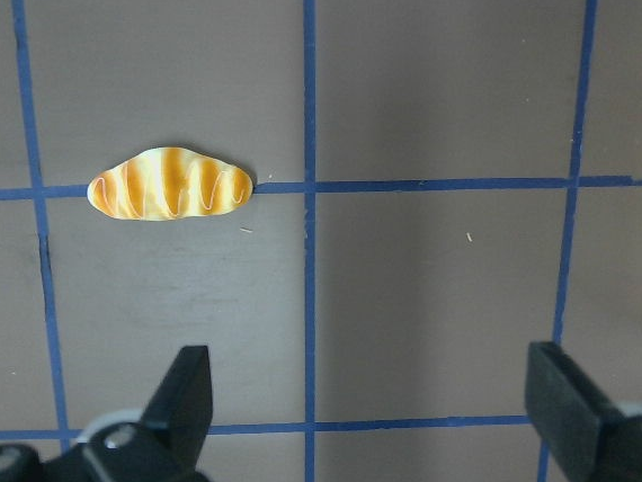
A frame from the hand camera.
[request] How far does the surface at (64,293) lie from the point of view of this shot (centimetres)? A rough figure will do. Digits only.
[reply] 48
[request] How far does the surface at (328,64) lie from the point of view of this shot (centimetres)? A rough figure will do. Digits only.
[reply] 44
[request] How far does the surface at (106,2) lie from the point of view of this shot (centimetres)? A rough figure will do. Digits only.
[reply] 43
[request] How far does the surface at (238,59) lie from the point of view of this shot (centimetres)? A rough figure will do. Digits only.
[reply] 44
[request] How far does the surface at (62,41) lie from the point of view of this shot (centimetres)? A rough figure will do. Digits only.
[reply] 43
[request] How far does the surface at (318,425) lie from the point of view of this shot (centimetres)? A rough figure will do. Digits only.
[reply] 52
